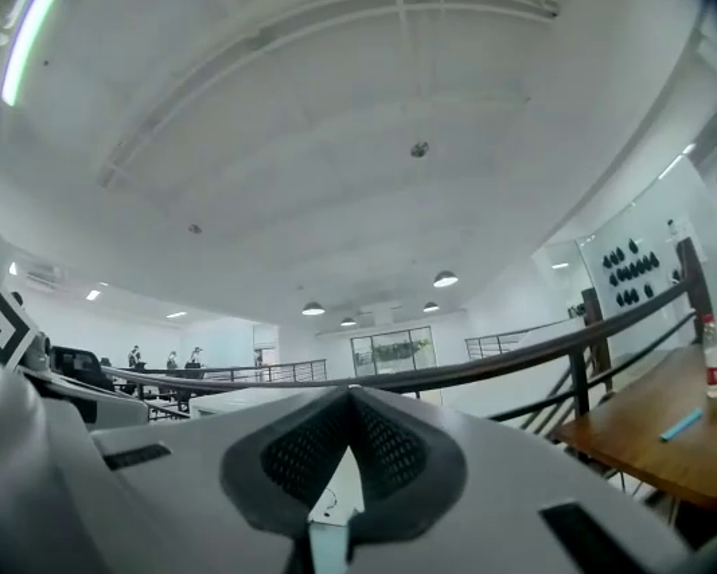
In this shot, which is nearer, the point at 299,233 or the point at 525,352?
the point at 525,352

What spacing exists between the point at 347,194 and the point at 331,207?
0.36 metres

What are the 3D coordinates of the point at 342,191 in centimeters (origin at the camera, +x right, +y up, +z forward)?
(-23.6, 142.5, 285.7)

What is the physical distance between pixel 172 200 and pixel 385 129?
3.15 meters

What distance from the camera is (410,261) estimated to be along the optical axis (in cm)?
448.8

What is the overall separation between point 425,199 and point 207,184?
10.751 ft

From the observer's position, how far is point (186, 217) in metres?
2.61

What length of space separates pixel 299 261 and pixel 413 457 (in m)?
4.38

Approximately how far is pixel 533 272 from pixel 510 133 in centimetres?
214.1

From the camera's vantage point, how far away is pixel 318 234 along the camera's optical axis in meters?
3.62

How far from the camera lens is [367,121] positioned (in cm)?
193.7

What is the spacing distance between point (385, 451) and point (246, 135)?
286.9cm

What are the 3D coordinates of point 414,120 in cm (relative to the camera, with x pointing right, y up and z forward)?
(65.6, 192.3, 192.2)

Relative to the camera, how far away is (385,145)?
2.24 meters

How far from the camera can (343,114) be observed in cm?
185.4

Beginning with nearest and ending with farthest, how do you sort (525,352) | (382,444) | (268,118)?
1. (382,444)
2. (525,352)
3. (268,118)

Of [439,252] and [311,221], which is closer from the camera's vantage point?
[311,221]

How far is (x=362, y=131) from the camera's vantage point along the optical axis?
204.3 cm

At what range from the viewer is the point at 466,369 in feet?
2.07

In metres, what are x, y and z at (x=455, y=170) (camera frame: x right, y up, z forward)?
(1.397, 1.690, 2.548)

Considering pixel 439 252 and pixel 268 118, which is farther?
pixel 439 252

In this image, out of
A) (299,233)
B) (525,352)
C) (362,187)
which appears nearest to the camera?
(525,352)

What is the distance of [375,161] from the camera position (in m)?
2.45
